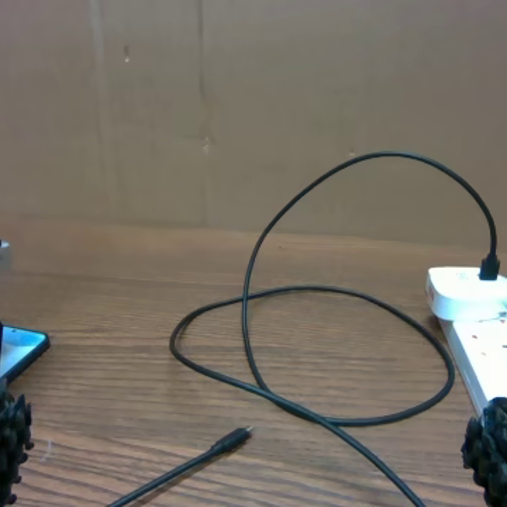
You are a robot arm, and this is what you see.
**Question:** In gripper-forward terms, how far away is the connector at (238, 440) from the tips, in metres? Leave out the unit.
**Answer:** 0.155

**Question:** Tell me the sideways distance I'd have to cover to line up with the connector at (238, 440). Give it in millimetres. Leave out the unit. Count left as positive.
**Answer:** +16

